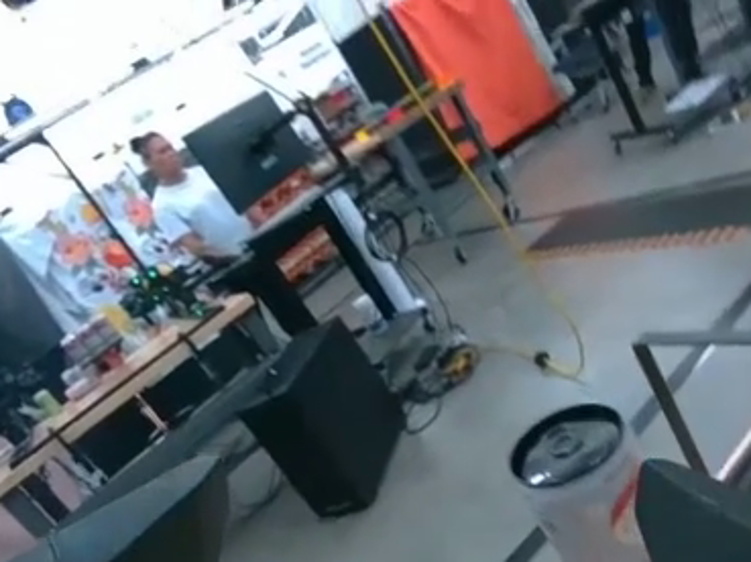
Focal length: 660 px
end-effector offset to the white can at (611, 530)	right by 8.9 centimetres, then down by 10.2 centimetres, then forward by 14.1 centimetres
